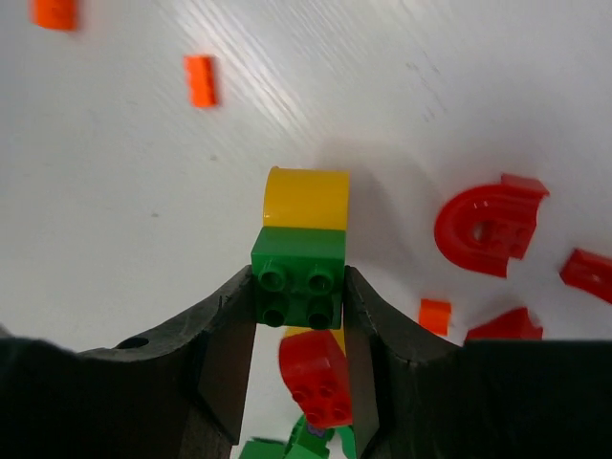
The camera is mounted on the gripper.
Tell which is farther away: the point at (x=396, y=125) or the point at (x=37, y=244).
That would be the point at (x=37, y=244).
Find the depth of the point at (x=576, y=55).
Roughly 143 millimetres from the viewpoint.
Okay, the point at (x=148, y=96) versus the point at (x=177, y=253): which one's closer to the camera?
It's the point at (x=148, y=96).
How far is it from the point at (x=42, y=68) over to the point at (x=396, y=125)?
approx 199 millimetres
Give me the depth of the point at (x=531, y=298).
Close to 187 millimetres.
